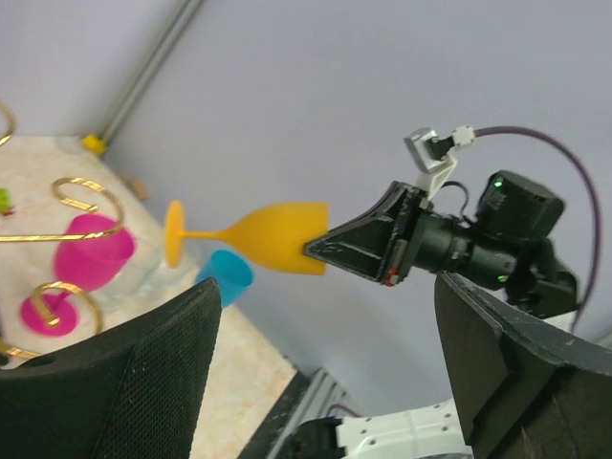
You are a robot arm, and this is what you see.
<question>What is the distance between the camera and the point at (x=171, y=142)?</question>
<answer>95 cm</answer>
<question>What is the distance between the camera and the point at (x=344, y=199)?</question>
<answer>84 cm</answer>
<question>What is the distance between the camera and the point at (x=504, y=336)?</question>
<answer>9 cm</answer>
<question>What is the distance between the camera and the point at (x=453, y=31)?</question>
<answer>70 cm</answer>
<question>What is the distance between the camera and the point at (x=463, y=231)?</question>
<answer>41 cm</answer>
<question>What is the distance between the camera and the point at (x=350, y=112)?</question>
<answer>80 cm</answer>
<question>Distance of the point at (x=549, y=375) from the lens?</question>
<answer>7 cm</answer>
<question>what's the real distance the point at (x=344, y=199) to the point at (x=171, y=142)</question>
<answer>42 cm</answer>
